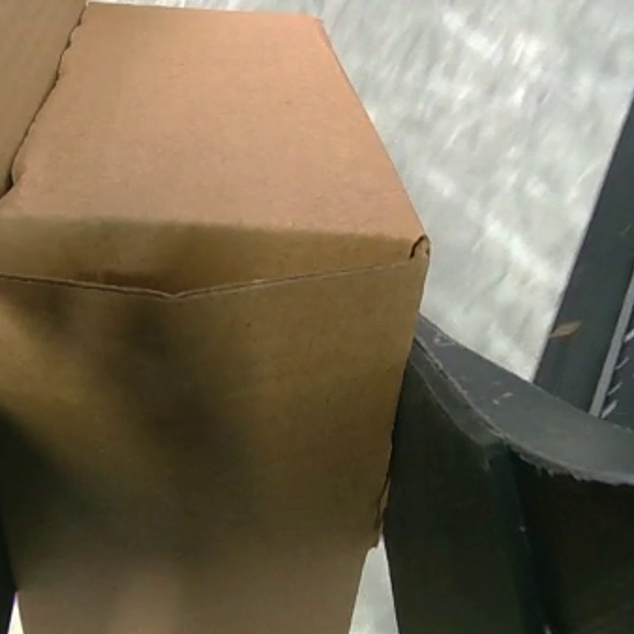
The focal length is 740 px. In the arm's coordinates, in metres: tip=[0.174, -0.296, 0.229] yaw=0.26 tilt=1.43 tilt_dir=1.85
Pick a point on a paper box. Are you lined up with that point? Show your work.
Paper box: at (137, 212)
Where the gripper would land, going straight down: (212, 296)
Error right in the image: about -0.001 m
Error up in the image: about -0.017 m, after correcting for the viewing angle (in raw pixels, the point is above the landing spot)
Image right, in the arm's axes = (cos(yaw), sin(yaw)) = (cos(0.26), sin(0.26)) = (0.966, 0.257)
Image up, in the arm's axes = (-sin(yaw), cos(yaw)) = (-0.257, 0.966)
Move = error right * image right + error up * image up = -0.001 * (0.966, 0.257) + (-0.017) * (-0.257, 0.966) = (0.003, -0.017) m
New position = tip + move = (0.174, -0.296) + (0.003, -0.017) = (0.177, -0.313) m
Length of the move = sqrt(0.003^2 + (-0.017)^2) = 0.017 m
Lined up (within 0.02 m)? 0.017 < 0.02, so yes
